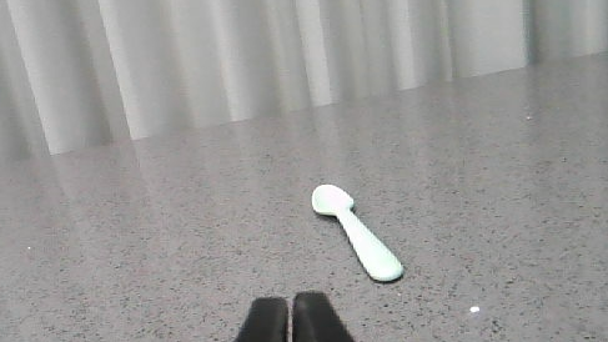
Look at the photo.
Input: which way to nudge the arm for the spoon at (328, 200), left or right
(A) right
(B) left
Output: (A)
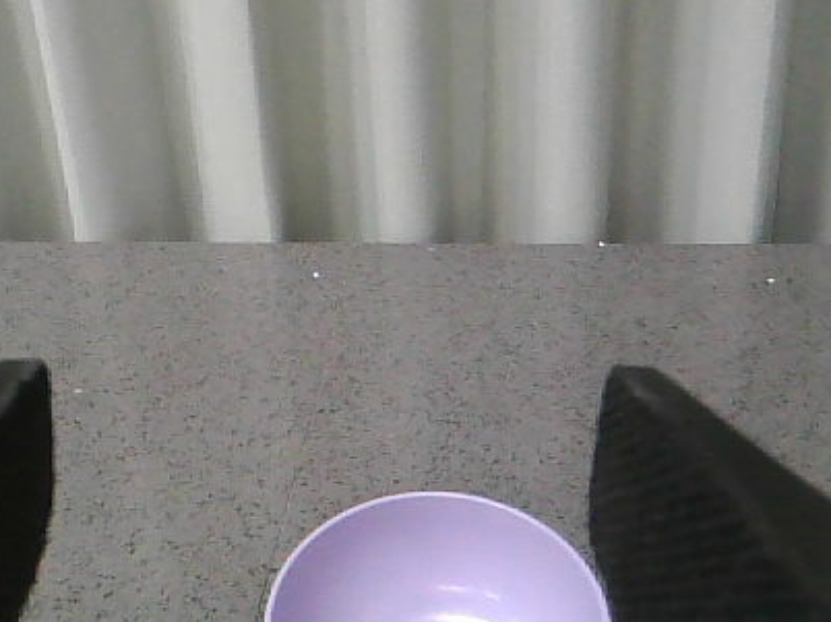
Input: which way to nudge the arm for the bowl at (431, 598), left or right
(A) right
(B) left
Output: (A)
